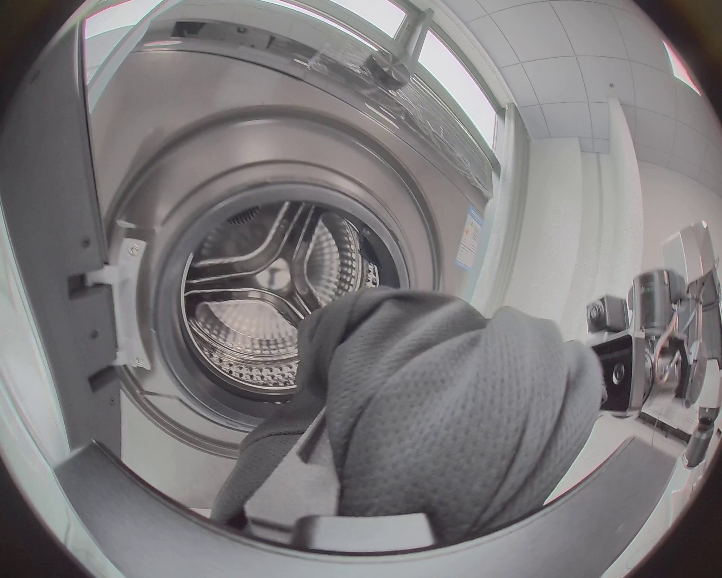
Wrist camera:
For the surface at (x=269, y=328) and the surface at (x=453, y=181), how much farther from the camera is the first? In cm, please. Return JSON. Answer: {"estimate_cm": 21.1}
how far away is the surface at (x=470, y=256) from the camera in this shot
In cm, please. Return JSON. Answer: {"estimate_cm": 33.7}
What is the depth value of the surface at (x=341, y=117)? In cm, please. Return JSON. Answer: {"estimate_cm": 16.1}
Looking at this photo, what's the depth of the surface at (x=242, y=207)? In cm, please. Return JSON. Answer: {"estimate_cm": 14.7}
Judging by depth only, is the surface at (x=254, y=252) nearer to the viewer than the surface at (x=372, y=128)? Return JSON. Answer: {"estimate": false}
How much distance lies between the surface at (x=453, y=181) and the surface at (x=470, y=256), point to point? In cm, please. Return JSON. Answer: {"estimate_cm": 14.6}
